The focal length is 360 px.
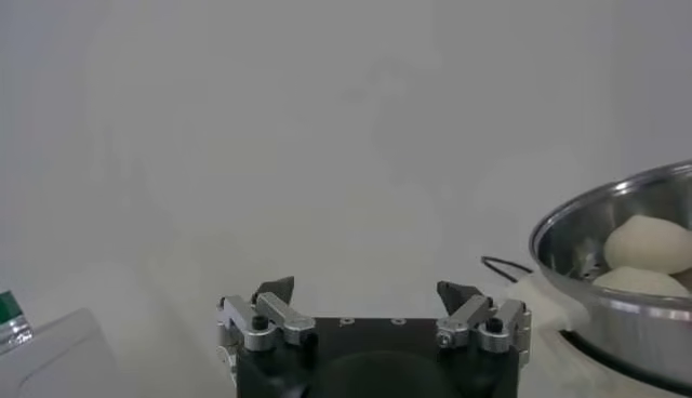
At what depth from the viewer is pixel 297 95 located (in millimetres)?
640

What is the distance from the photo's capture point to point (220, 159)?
67.1 centimetres

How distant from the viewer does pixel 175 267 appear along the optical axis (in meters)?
0.715

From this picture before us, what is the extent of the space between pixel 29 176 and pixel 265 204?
0.468 meters

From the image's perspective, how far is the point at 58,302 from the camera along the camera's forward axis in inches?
28.97

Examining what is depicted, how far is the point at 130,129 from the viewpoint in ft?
2.190

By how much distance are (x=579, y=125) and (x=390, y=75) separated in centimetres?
33.9

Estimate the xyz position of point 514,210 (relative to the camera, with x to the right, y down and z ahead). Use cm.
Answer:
(30.5, 1.0, 64.4)

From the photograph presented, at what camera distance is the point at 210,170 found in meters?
0.675

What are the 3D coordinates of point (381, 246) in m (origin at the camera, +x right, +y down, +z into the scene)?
(0.067, 0.078, 0.680)

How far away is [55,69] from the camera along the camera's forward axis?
2.139ft

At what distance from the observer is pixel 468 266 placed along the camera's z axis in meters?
0.675

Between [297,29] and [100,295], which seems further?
[100,295]

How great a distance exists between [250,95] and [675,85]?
0.733 metres

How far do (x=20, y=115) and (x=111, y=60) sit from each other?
21.2 cm

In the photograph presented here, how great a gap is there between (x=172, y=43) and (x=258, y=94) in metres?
0.179

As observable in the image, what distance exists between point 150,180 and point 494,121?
646 millimetres

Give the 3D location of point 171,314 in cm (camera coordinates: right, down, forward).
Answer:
(-36.2, 22.6, 73.4)

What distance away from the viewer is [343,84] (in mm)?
630

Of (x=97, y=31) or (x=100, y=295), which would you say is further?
(x=100, y=295)
